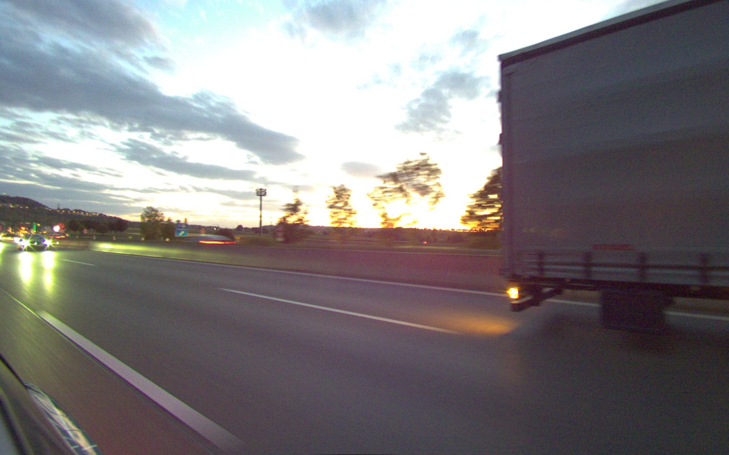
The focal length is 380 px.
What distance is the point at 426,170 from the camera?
37.9 meters

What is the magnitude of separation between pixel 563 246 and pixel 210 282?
32.8 feet

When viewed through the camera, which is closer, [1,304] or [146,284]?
[1,304]

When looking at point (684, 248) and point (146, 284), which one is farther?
point (146, 284)

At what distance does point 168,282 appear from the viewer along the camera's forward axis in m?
11.7

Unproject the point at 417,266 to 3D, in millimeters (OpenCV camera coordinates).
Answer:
(1682, 1126, 10908)

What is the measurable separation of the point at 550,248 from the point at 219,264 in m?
15.9

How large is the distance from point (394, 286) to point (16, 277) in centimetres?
1350

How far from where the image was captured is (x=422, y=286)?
10369 millimetres

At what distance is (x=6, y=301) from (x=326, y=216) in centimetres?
3858

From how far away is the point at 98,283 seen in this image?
11584mm

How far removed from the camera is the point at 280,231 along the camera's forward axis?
4792 centimetres

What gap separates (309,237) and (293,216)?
11.2 feet

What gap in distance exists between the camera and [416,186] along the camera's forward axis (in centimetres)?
3699

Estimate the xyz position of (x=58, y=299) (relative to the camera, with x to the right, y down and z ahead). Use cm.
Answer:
(-690, 164, 869)

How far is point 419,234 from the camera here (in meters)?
37.6

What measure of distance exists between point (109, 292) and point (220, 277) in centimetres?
352

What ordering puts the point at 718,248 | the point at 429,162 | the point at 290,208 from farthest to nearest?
the point at 290,208
the point at 429,162
the point at 718,248

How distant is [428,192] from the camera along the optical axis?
36.3 metres

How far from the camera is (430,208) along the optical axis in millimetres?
36191

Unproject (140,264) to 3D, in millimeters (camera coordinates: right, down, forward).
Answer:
(-11033, 1854, 19148)

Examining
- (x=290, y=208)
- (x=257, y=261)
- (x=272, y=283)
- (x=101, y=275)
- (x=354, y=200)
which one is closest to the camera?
(x=272, y=283)

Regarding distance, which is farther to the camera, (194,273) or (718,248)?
(194,273)
